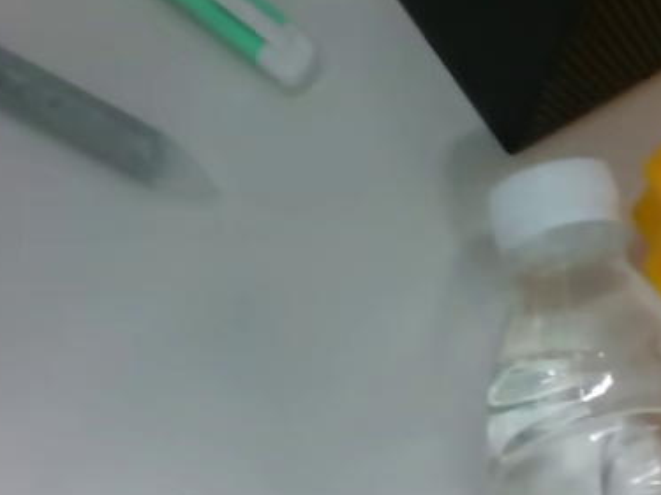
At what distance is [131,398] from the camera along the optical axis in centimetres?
27.3

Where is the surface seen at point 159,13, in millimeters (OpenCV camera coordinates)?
(-48, -67, 310)

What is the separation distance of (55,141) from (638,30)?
0.156 meters

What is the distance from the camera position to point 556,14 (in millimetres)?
232

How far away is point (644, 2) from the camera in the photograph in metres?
0.241

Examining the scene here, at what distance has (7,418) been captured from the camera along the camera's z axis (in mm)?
272

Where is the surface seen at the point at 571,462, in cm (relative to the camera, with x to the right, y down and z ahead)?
(4.8, 4.3, 20.9)

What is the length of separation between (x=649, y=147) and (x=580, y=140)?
0.76 inches

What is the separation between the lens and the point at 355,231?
288 mm

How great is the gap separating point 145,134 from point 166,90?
0.068 ft

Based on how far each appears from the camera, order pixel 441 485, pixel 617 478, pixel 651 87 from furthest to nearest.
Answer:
pixel 651 87 > pixel 441 485 > pixel 617 478

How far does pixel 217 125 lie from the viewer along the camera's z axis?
11.75 inches

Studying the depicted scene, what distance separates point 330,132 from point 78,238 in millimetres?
74

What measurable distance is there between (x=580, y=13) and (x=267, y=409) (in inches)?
4.85

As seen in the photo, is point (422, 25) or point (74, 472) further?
point (422, 25)

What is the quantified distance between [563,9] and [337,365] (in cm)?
10.6

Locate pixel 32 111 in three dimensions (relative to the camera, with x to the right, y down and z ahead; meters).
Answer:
(-0.078, -0.036, 0.288)

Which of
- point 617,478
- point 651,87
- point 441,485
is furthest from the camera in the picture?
point 651,87

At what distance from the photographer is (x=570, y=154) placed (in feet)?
0.968

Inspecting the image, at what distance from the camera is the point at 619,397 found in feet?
0.690

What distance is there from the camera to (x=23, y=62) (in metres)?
0.291

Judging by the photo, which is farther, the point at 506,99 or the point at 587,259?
the point at 506,99
